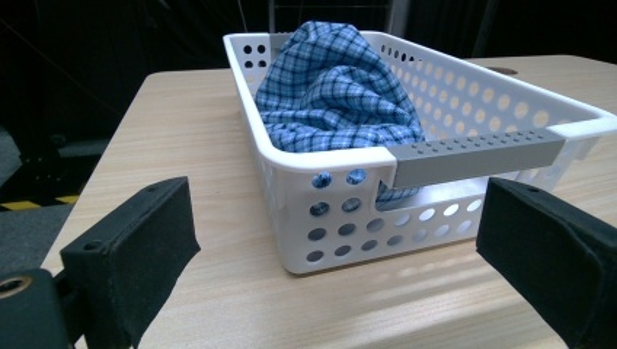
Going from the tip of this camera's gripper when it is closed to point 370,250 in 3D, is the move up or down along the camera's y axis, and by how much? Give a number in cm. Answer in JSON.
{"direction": "down", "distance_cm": 3.1}

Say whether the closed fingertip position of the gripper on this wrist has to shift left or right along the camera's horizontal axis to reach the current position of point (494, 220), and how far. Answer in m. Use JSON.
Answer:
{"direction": "right", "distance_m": 0.044}

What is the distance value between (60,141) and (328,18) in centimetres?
169.8

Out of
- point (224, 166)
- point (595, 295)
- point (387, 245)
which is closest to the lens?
point (595, 295)

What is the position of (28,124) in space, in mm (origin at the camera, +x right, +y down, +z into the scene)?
(-1075, -193, 1202)

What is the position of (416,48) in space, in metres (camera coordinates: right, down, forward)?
(0.099, -0.116, 0.289)

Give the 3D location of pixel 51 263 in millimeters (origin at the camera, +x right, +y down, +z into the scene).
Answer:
(-136, 47, 166)

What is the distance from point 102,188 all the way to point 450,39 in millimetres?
2949

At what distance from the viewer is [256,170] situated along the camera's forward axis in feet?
0.760

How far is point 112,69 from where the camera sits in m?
1.435

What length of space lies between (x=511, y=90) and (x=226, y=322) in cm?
21.2

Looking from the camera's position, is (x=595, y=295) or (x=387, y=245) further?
(x=387, y=245)

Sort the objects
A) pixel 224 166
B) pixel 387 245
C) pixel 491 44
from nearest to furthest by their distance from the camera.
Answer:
pixel 387 245 < pixel 224 166 < pixel 491 44

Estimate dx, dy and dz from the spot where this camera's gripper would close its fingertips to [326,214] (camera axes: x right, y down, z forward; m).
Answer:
(-0.002, 0.010, 0.021)

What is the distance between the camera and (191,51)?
83.33 inches

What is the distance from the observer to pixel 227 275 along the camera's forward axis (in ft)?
0.526

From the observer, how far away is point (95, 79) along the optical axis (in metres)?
1.441

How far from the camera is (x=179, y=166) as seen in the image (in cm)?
24.7

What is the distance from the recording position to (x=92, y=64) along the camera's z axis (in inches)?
55.36

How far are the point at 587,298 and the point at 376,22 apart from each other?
237.0 centimetres

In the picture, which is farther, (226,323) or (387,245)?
(387,245)

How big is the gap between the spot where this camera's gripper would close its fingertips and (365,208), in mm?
30

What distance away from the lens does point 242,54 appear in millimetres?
323

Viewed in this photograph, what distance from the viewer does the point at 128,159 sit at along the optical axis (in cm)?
25.5

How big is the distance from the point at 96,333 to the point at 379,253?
13.0 cm

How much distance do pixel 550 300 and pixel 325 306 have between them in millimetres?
94

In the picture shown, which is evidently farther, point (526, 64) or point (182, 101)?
point (526, 64)
